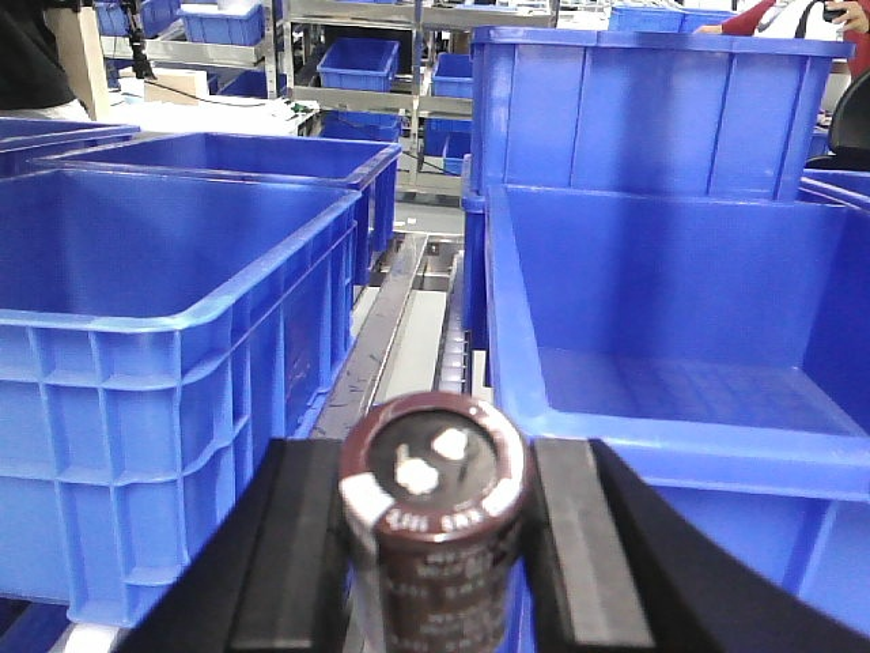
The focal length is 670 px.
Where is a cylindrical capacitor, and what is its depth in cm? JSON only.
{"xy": [432, 461], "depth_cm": 9.8}
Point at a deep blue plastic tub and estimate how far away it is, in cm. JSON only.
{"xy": [657, 114], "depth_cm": 61.9}
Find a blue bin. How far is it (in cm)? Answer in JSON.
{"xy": [165, 370], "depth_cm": 28.4}
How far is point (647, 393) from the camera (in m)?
0.599
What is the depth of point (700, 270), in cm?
63.1
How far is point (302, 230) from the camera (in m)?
0.460
